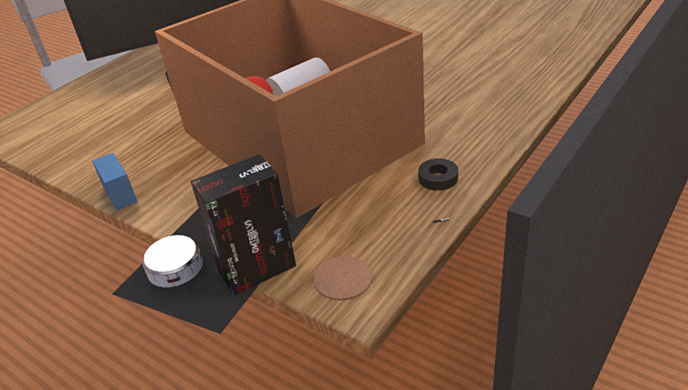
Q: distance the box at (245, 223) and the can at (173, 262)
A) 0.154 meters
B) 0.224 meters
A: A
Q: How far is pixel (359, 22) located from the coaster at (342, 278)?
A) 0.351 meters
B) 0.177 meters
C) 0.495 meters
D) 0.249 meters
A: C
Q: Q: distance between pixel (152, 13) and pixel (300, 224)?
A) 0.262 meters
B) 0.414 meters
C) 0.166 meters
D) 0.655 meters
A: D
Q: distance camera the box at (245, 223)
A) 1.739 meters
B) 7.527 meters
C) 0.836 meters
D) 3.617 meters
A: C
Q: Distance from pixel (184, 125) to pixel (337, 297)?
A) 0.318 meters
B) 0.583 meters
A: B
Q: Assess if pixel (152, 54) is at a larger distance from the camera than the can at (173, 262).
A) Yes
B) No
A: A
